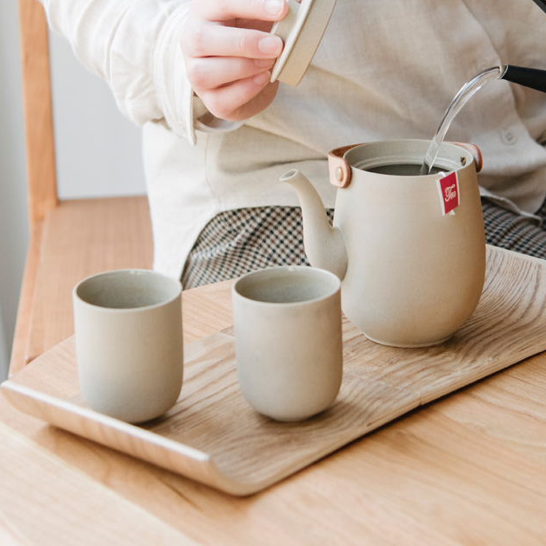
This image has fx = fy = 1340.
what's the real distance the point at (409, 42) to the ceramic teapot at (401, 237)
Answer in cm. approximately 34.9 centimeters
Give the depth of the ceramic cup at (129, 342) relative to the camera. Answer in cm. approximately 78.2 centimeters
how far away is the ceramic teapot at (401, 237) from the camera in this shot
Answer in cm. approximately 87.4 centimeters
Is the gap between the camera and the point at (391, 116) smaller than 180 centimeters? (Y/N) Y
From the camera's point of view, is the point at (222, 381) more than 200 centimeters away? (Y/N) N
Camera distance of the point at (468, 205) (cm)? approximately 89.0 centimeters
